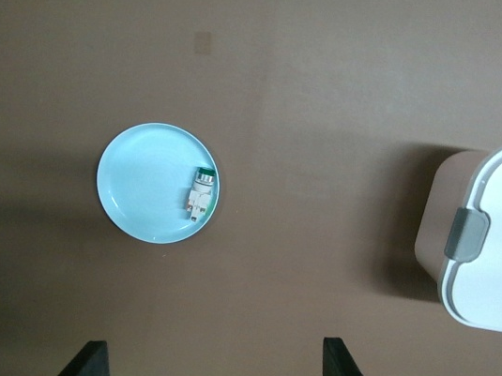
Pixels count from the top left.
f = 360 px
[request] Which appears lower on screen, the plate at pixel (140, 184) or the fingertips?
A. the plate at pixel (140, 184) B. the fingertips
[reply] B
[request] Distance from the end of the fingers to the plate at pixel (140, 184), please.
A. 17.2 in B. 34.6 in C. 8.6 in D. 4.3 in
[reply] A
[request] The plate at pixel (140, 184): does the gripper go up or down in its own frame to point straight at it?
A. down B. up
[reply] B
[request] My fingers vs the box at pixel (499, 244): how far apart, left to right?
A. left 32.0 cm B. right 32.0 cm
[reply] B
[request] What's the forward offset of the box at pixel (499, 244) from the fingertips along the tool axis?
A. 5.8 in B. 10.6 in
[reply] B
